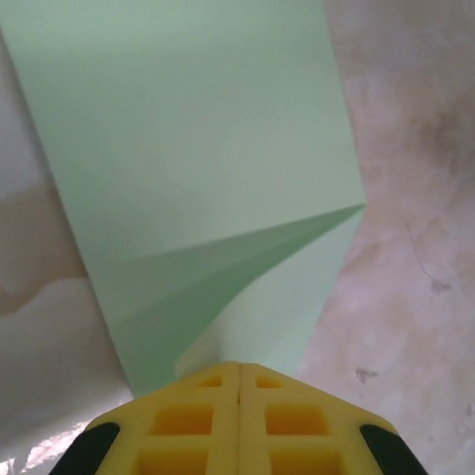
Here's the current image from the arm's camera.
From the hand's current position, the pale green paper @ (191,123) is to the left.
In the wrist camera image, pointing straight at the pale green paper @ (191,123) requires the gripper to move up.
